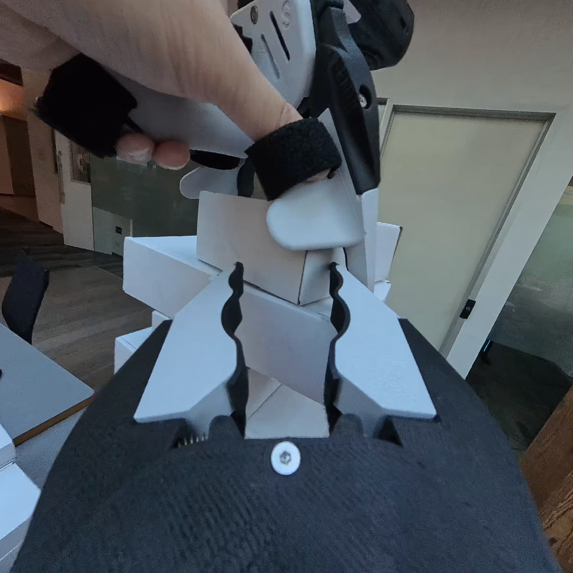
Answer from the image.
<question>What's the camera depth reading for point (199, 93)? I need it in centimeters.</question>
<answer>8.2 centimeters.</answer>
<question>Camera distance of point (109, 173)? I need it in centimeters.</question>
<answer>337.5 centimeters.</answer>
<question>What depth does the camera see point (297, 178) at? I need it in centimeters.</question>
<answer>10.1 centimeters.</answer>
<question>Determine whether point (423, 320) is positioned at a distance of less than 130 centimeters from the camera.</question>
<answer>Nope.</answer>
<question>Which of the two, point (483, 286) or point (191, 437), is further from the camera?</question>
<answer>Point (483, 286).</answer>
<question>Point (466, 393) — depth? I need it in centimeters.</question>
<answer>6.6 centimeters.</answer>
